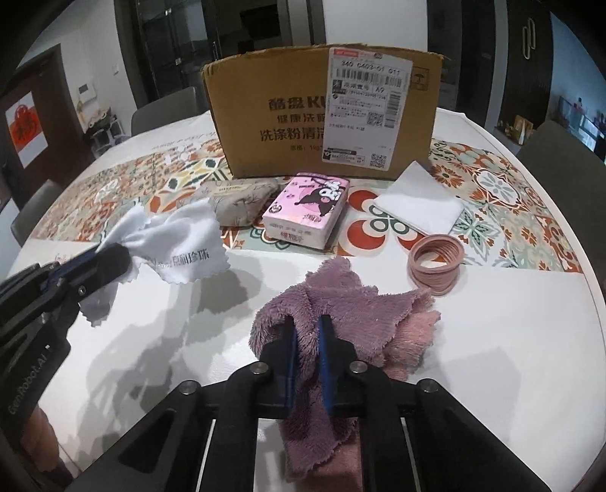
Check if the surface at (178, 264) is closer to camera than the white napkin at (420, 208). Yes.
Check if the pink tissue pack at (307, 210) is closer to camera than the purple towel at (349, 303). No.
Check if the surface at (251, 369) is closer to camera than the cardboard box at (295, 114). Yes.
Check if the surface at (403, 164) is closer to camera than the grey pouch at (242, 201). No.
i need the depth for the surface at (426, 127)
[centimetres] 17.9
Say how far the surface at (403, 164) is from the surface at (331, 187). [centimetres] 9.6
